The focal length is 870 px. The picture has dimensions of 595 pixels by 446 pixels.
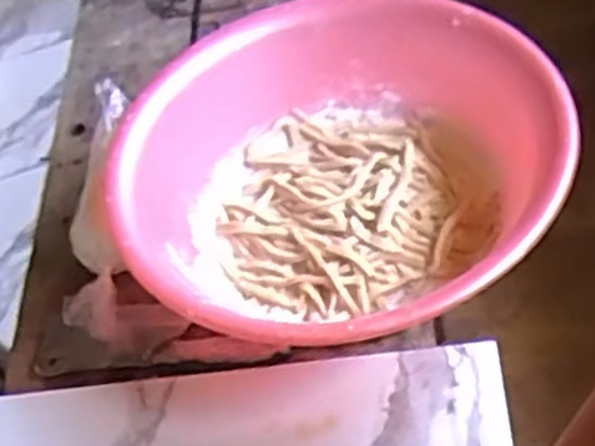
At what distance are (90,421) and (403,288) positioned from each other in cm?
30.7

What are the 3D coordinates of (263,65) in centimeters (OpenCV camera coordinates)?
(-3.4, -16.3, 94.8)

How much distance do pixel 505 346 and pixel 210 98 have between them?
0.961 meters

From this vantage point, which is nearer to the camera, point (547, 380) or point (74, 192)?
point (74, 192)

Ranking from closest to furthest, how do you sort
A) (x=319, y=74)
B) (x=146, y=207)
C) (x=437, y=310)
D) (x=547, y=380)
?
(x=437, y=310) → (x=146, y=207) → (x=319, y=74) → (x=547, y=380)

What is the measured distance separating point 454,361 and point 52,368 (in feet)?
1.233

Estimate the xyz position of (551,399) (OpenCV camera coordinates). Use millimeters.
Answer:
(497, 342, 1637)

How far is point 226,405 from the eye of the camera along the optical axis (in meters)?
0.758

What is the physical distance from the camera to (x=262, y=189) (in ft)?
3.045

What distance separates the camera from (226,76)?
937 millimetres

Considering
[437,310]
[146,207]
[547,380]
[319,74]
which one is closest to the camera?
[437,310]

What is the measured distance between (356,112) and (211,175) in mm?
174

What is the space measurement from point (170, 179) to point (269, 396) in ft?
0.831

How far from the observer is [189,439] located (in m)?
0.741

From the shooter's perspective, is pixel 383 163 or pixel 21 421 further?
pixel 383 163

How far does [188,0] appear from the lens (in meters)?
1.164

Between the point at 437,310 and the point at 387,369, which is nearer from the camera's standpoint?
the point at 437,310

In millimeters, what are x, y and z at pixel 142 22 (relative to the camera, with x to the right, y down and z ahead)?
(-191, -247, 1151)

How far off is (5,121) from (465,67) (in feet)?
5.836

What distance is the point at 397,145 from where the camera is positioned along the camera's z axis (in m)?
0.922

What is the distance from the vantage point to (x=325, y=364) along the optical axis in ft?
2.513

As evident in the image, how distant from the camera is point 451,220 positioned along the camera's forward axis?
2.752ft

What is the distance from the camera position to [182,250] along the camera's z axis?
85.1 cm
